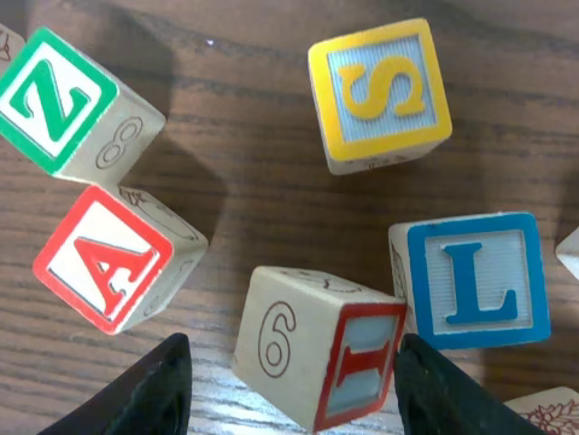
Input: What is the distance between the camera and the point at (x=59, y=71), in cm? Answer in JSON.
Output: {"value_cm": 10.2}
Input: What is the distance between the camera and the point at (x=106, y=237), in cm? Answer in JSON.
Output: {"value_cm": 9.9}
Input: What is the distance between the camera and the point at (x=389, y=175), in cm? Answer in JSON.
Output: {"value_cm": 12.2}
Input: What is the distance between the camera and the point at (x=550, y=372), in cm? Answer in JSON.
Output: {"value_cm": 11.6}
